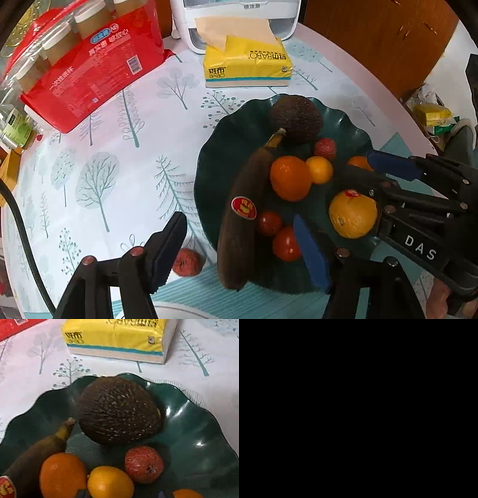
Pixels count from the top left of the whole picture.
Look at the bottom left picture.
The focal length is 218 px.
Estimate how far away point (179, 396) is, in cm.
19.6
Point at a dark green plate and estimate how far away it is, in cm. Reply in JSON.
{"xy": [223, 443], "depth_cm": 17.0}
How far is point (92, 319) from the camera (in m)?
0.228
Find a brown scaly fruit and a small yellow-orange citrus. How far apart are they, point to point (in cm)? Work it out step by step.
Brown scaly fruit: pixel (119, 414), depth ≈ 16.4 cm
Small yellow-orange citrus: pixel (111, 486), depth ≈ 15.4 cm
Offset in the image plane ≈ 5.3 cm
Depth offset = 16.4 - 15.4 = 1.0 cm
Distance = √(offset in the image plane² + depth offset²) = √(5.3² + 1.0²) = 5.4 cm
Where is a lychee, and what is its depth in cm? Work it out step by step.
Pixel: (144, 465)
Edges: (130, 449), (156, 479)
Size in pixels = √((156 - 130)² + (479 - 449)²) = 40 px
Real size ≈ 3.2 cm
Distance from the camera = focal length × real size / size in pixels = 218 × 3.2 / 40 = 17.4 cm
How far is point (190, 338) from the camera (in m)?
0.268
